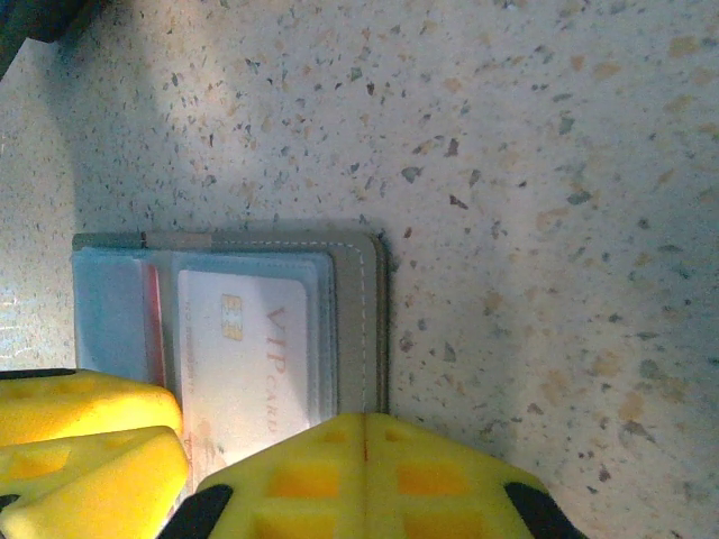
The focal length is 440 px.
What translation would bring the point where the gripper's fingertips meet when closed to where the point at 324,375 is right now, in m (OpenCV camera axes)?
(-0.009, -0.013, 0.000)

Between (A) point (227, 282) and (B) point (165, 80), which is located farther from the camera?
(B) point (165, 80)

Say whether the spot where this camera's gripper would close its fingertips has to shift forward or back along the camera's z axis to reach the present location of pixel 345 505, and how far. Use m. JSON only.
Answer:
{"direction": "back", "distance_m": 0.035}

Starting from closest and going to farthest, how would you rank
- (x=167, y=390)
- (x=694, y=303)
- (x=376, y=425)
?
1. (x=694, y=303)
2. (x=376, y=425)
3. (x=167, y=390)

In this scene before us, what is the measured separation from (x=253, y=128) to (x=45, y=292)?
19.1 cm

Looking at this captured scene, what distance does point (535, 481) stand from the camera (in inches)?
2.51

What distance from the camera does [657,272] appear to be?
0.063 meters

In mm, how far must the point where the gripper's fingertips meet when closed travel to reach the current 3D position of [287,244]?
50

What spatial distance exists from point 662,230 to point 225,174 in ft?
0.350

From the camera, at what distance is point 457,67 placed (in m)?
0.080

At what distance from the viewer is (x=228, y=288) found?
110 mm

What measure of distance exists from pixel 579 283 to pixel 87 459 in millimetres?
105

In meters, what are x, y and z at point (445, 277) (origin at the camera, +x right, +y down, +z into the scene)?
(0.016, 0.001, 0.084)

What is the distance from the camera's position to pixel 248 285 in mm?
105

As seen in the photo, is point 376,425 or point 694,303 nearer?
point 694,303

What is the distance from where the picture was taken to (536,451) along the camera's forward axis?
75 millimetres

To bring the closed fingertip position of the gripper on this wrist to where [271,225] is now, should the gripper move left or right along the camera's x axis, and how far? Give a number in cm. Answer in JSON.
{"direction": "left", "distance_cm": 2.5}

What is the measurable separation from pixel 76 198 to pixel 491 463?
0.689 feet

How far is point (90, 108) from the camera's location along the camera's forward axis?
18.4 centimetres

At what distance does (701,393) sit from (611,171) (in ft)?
0.111

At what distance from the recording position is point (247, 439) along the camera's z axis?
110 mm

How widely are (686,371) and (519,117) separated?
0.151 feet

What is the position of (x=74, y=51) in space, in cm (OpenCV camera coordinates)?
(-12.6, -9.8, 19.1)

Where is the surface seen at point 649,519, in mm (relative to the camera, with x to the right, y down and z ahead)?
(43, 37, 65)

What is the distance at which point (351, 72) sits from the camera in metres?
0.095

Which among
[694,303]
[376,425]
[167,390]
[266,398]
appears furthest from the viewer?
[167,390]

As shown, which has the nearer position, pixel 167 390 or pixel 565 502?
pixel 565 502
